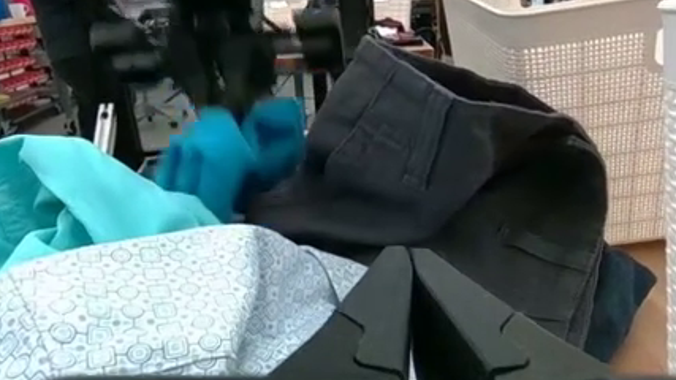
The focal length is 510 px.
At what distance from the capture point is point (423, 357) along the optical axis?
0.09 meters

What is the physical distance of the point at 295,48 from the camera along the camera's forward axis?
38.2cm

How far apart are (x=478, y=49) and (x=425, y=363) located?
1.362 ft

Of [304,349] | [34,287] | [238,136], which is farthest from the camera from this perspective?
[238,136]

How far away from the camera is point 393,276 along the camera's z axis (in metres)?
0.09

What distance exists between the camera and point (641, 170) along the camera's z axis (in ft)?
1.37

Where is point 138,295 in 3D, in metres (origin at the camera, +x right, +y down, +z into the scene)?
(-0.073, 0.039, 0.192)

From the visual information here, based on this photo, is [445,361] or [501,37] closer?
[445,361]

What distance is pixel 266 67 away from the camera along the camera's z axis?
37.1 centimetres

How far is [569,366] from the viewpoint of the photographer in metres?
0.06

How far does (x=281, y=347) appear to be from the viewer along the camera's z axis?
8.11 inches

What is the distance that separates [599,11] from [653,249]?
0.23 m

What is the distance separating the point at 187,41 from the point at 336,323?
1.082 feet

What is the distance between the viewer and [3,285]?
0.19m

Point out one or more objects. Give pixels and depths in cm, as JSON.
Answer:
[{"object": "table", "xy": [648, 331], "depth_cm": 35.0}, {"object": "pale blue garment", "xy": [138, 320], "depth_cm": 18.1}]

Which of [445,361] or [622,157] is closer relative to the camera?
[445,361]

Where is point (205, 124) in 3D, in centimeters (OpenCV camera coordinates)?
(-8.8, -4.4, 34.8)

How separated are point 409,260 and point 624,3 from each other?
1.139 ft
